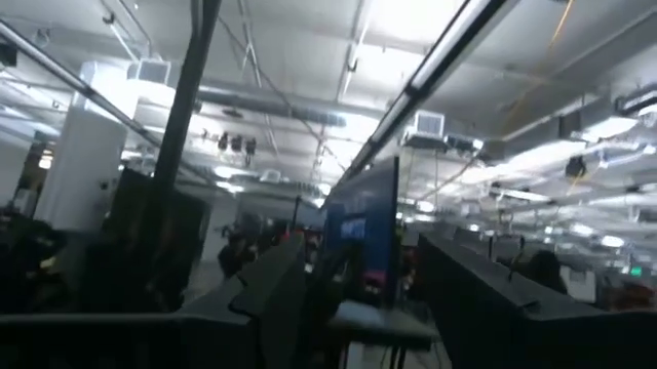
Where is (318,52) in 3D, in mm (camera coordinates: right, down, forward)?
(-85, -1024, 2544)

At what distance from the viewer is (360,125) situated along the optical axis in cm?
308.1

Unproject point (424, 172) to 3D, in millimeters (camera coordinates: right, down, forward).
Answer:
(1021, -147, 3593)

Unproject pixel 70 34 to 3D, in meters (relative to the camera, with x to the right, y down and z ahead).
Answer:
(-2.091, -1.226, 2.653)

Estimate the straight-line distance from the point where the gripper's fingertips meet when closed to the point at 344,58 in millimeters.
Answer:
2648

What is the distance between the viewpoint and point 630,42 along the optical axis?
204.1 cm

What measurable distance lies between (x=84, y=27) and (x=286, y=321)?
11.099 feet

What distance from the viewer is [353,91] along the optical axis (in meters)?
2.85

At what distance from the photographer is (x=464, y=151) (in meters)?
3.27

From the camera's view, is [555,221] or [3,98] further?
[555,221]

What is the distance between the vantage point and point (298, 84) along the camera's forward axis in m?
2.90

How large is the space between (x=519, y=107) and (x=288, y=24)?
1944 mm

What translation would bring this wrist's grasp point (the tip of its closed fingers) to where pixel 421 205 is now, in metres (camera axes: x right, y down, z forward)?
(1.051, 0.205, 3.754)

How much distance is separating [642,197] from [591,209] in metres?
0.40

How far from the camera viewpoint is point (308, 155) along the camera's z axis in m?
3.67

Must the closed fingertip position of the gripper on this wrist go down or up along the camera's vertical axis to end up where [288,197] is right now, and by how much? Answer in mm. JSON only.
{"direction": "down", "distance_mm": 94}

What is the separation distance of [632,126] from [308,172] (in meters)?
2.82

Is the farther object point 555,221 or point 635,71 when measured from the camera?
point 555,221

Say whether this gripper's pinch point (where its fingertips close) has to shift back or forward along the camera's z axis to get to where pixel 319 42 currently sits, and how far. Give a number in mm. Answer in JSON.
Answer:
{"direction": "forward", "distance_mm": 2353}

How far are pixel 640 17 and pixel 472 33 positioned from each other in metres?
1.22

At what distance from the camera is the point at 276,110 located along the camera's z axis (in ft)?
10.19

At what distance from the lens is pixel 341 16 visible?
87.77 inches

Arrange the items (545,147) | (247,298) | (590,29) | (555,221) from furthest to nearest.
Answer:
(555,221), (545,147), (590,29), (247,298)

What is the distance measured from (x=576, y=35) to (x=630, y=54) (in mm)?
390

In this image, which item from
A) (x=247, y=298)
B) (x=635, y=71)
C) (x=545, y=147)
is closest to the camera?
(x=247, y=298)

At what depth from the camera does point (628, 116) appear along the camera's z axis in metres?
2.33

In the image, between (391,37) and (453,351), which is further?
(391,37)
